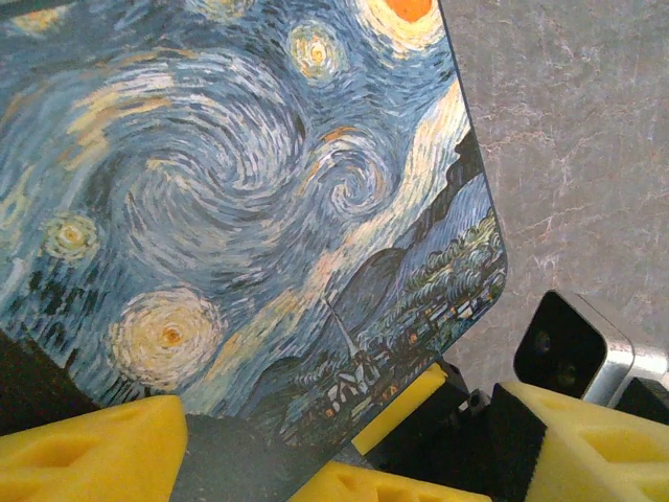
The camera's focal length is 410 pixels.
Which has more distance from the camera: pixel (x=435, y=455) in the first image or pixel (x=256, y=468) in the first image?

Pixel (x=435, y=455) in the first image.

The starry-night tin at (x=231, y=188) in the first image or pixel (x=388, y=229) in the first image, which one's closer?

The starry-night tin at (x=231, y=188) in the first image.

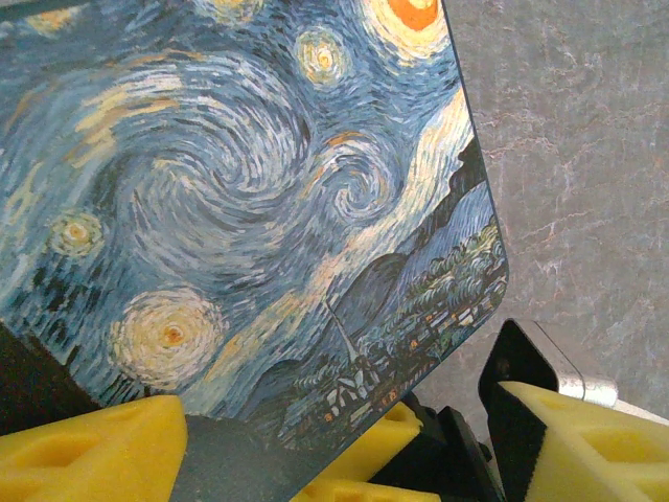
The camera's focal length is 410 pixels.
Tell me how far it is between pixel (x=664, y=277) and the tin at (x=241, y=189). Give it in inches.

19 inches.

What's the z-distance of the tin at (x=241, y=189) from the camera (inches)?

4 inches.

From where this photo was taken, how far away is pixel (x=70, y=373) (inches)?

3 inches.

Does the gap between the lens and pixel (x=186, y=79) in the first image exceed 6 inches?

No.

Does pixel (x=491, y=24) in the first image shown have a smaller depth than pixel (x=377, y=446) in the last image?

No.

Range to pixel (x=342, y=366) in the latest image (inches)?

5 inches.

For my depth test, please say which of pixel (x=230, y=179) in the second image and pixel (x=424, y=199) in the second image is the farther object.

Pixel (x=424, y=199) in the second image.

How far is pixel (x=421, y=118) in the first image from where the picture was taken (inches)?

5 inches.

